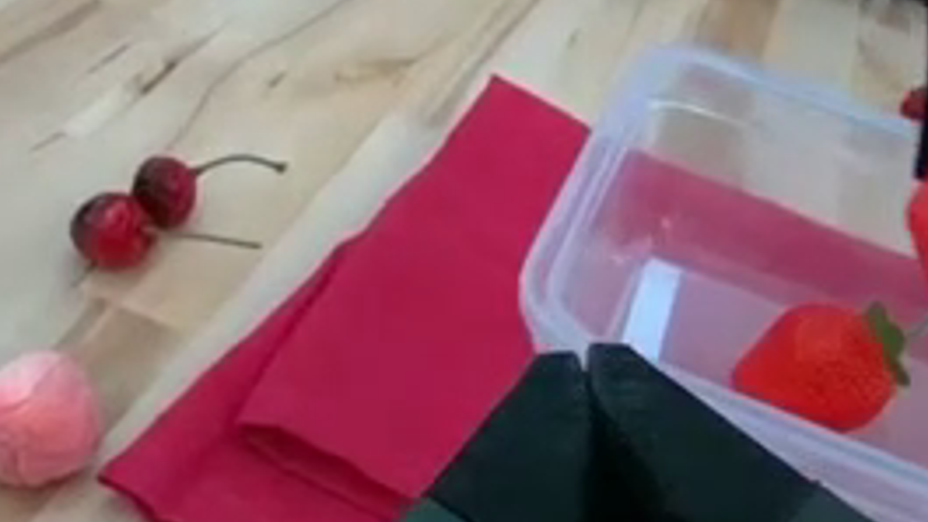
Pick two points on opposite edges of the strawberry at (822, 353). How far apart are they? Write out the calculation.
Physical span ≈ 4.2 cm
Opposite edges: (764, 330), (904, 386)
Apparent span = sqrt((904 - 764)^2 + (386 - 330)^2) = 151 px
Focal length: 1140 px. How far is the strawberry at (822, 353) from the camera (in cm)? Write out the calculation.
Distance from the camera = focal length * physical span / apparent span = 1140 * 4.2 / 151 = 31.7 cm
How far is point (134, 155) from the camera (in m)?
0.392
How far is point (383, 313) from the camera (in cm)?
34.4
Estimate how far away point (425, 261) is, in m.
0.370
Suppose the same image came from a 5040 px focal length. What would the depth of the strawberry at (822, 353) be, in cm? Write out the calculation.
Distance from the camera = focal length * physical span / apparent span = 5040 * 4.2 / 151 = 140.2 cm
